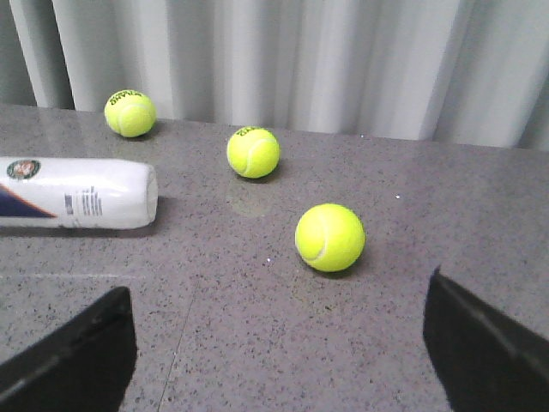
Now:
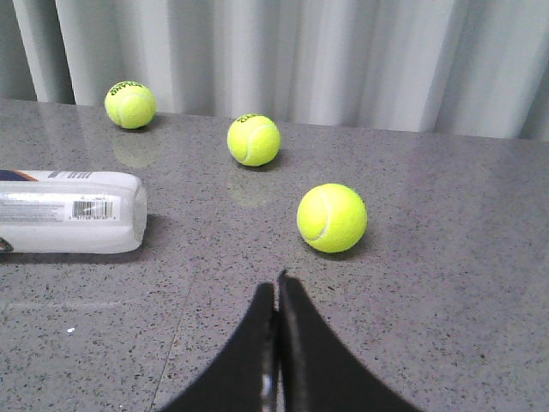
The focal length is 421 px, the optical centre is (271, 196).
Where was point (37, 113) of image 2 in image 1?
[37, 120]
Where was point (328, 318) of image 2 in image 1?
[324, 340]
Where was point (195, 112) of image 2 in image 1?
[195, 119]
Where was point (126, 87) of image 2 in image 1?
[126, 96]
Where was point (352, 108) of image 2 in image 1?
[352, 116]
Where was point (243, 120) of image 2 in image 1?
[242, 134]
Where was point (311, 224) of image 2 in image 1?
[309, 245]
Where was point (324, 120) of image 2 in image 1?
[324, 127]
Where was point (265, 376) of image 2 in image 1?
on the gripper
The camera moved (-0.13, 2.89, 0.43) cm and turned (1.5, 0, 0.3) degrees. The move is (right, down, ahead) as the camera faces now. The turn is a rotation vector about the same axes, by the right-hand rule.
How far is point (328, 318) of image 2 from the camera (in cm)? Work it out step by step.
Same point in image 1: (324, 340)
Lens distortion: small
With the camera's turn undone = (324, 340) rotated by (-1.5, 0, -0.3) degrees = (325, 352)
Shift in y = 352 - 318 = 34 px
Pixels from centre = 352 - 196 = 156 px
Depth = (focal length * move down - pixels from centre * move ahead) / shift = (421 * 2.89 - 156 * 0.43) / 34 = (1216.69 - 67.08) / 34 = 1149.61 / 34 = 33.8 cm
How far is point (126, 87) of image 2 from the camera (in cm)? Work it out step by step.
Same point in image 1: (126, 96)
Lens distortion: small
With the camera's turn undone = (126, 96) rotated by (-1.5, 0, -0.3) degrees = (126, 108)
Shift in y = 108 - 87 = 21 px
Pixels from centre = 108 - 196 = -88 px
Depth = (focal length * move down - pixels from centre * move ahead) / shift = (421 * 2.89 - (-88) * 0.43) / 21 = (1216.69 - (-37.84)) / 21 = 1254.53 / 21 = 59.7 cm
